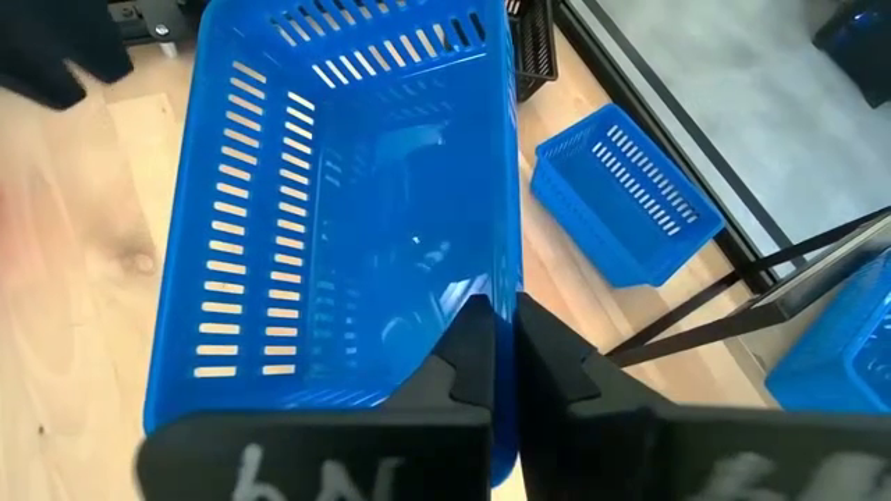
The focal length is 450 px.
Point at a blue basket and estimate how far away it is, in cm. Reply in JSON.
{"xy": [638, 220], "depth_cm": 45.7}
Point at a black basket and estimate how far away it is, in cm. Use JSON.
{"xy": [524, 34], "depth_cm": 49.5}
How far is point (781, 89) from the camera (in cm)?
191.1
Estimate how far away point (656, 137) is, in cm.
48.8
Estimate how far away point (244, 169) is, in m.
0.173
